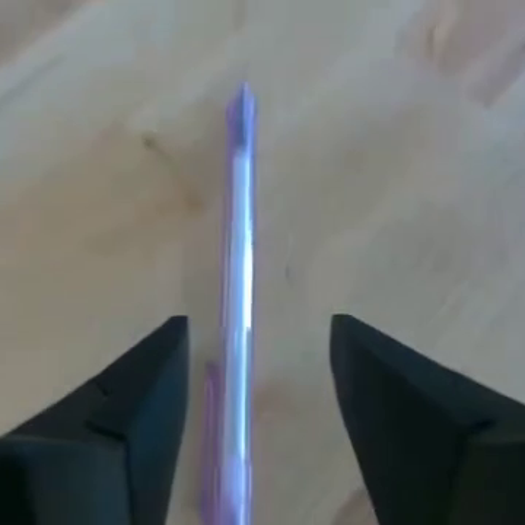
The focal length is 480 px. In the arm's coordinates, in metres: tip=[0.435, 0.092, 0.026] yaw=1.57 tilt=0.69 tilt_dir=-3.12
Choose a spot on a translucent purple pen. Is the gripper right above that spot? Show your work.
Translucent purple pen: at (229, 376)
Going straight down, the gripper lands at: (262, 358)
Offset right in the picture ≈ -0.010 m
Offset up in the picture ≈ -0.005 m
Picture right, in the arm's axes = (cos(yaw), sin(yaw)) = (cos(1.57), sin(1.57)) = (0.001, 1.000)
Picture up, in the arm's axes = (-sin(yaw), cos(yaw)) = (-1.000, 0.001)
Move = offset right × picture right + offset up × picture up = -0.010 × (0.001, 1.000) + (-0.005) × (-1.000, 0.001) = (0.005, -0.010) m
Target = tip + move = (0.435, 0.092) + (0.005, -0.010) = (0.440, 0.082) m
Distance to move = √(0.005² + (-0.010)²) = 0.011 m
Lined up (within 0.02 m)? 0.011 < 0.02, so yes
